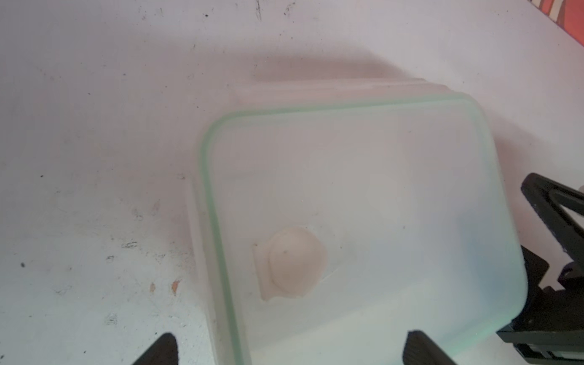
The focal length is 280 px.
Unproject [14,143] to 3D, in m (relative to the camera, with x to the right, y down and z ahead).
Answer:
(-0.149, -0.019, 0.151)

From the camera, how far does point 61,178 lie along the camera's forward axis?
0.156 meters

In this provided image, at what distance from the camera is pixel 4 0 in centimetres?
16.0

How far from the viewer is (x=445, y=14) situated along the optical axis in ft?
1.021

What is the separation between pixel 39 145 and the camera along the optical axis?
0.509 ft

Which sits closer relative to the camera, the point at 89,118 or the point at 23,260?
the point at 23,260

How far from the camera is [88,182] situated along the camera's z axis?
16.1 centimetres

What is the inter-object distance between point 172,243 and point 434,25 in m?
0.318

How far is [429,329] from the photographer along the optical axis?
0.164 meters

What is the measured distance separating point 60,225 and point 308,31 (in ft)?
0.701

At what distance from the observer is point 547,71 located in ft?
1.223

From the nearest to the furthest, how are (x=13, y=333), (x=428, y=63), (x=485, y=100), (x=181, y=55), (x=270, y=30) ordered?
(x=13, y=333), (x=181, y=55), (x=270, y=30), (x=428, y=63), (x=485, y=100)

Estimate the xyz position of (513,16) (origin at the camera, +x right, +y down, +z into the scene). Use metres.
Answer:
(0.279, -0.196, 0.363)

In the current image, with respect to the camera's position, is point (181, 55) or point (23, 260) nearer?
point (23, 260)

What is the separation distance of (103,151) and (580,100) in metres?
0.568

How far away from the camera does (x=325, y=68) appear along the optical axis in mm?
238

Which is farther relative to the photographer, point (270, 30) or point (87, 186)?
point (270, 30)

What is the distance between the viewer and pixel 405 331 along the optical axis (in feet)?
0.519

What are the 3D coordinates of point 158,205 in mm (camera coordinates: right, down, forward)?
(-82, 13, 172)

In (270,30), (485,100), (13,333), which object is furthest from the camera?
(485,100)

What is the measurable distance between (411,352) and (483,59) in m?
0.344

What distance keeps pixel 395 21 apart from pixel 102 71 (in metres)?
0.254

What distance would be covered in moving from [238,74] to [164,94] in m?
0.053
